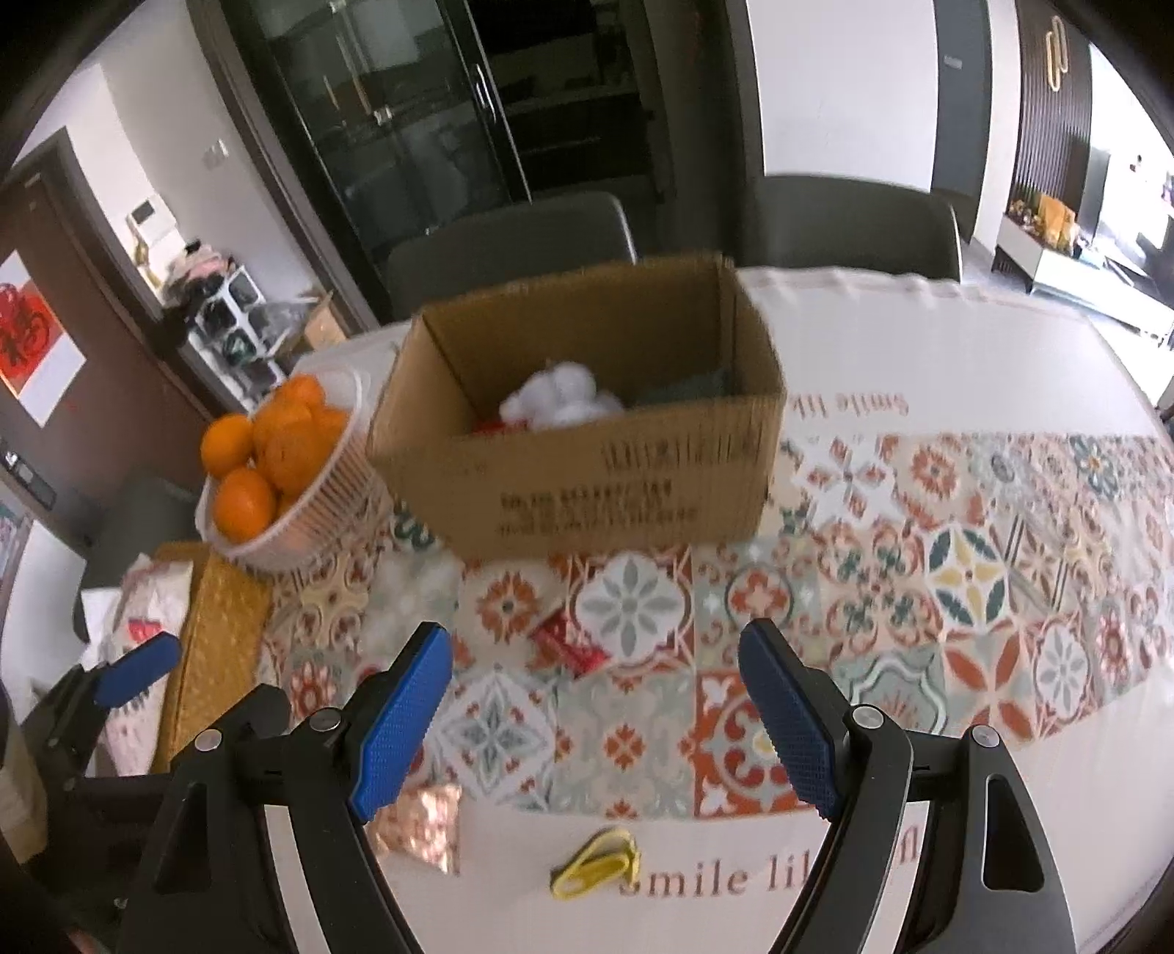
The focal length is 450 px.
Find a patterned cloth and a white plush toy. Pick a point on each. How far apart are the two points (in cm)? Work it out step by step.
Patterned cloth: pixel (963, 581), depth ≈ 26.0 cm
White plush toy: pixel (560, 395), depth ≈ 31.3 cm
Offset in the image plane ≈ 33.9 cm
Depth offset = 31.3 − 26.0 = 5.3 cm
Distance = √(offset in the image plane² + depth offset²) = √(33.9² + 5.3²) = 34.3 cm
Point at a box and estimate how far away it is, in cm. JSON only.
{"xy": [662, 475], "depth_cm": 24.7}
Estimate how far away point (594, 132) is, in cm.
221.0
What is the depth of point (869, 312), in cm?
43.5
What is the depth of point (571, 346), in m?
0.339
